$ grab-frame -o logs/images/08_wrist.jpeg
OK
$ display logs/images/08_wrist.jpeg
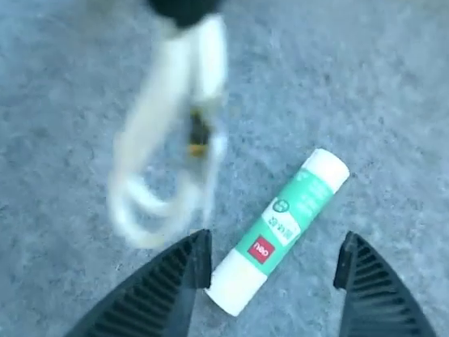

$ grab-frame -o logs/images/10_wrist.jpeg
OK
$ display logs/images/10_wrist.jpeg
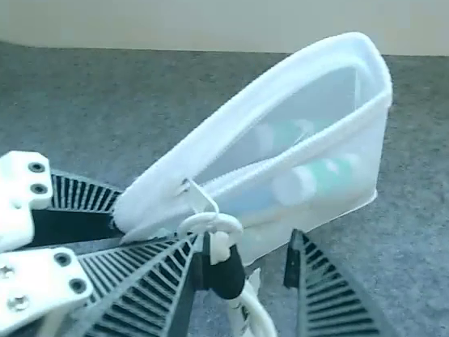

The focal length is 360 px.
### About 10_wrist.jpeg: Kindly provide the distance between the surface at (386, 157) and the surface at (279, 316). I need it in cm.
19.4

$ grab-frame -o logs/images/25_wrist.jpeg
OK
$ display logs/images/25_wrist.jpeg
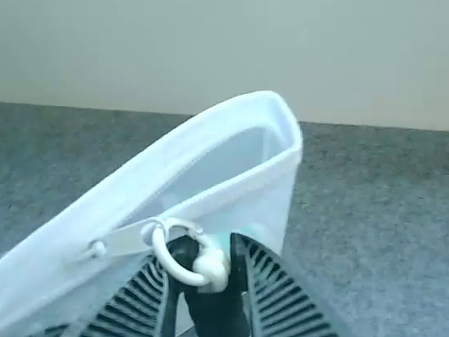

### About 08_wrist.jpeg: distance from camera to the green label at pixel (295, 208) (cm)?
15.7

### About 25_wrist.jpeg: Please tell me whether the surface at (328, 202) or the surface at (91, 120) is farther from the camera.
surface at (91, 120)

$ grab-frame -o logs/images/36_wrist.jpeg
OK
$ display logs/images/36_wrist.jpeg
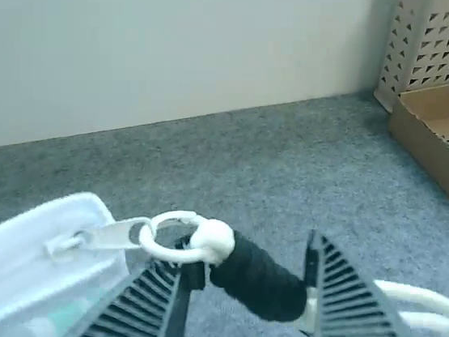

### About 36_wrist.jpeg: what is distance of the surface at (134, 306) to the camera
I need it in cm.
9.7

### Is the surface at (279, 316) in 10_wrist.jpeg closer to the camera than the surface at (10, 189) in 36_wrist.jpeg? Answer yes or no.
Yes.

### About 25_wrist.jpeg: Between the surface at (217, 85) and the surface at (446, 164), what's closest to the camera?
surface at (446, 164)

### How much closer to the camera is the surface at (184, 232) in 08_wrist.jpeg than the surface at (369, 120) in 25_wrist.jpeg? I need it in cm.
33.1

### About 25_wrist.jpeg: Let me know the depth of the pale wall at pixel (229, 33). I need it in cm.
46.9

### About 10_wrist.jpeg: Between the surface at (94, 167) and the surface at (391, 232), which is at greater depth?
surface at (94, 167)

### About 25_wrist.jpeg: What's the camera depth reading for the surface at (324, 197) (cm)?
40.6

